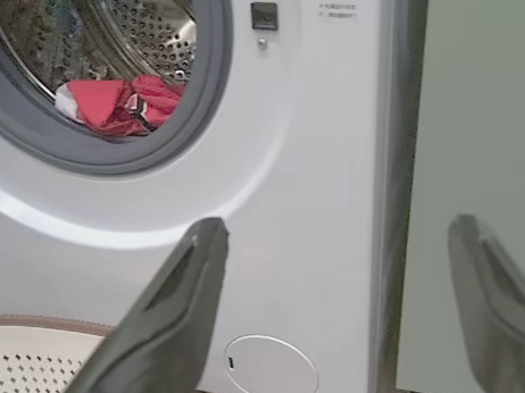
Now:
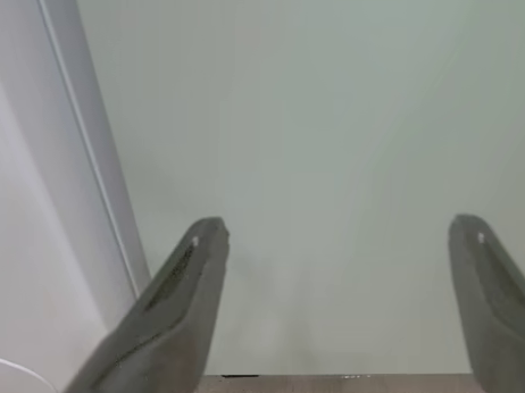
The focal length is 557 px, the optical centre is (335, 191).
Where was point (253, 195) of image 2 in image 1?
hidden
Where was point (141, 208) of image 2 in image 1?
[414, 257]
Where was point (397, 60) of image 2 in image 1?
out of view
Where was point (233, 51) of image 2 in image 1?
[486, 177]
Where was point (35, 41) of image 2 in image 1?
[395, 165]
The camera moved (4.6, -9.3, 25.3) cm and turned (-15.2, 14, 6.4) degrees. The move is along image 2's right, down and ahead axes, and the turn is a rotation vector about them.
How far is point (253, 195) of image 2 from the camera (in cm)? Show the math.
Same point in image 1: hidden, so can't triangulate
Depth: about 30.0 cm
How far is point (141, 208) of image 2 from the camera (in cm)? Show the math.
Same point in image 1: (414, 257)
Lens distortion: small
With the camera's turn undone = (414, 257) rotated by (15.2, -14, -6.4) degrees = (275, 106)
Parallax in x = 275 - 141 = 134 px
Pixels from centre = 275 - 335 = -60 px
Depth = (focal length * move right - pixels from centre * move ahead) / parallax = (557 * 4.6 - (-60) * 25.3) / 134 = (2562.2 - (-1518)) / 134 = 4080.2 / 134 = 30.4 cm
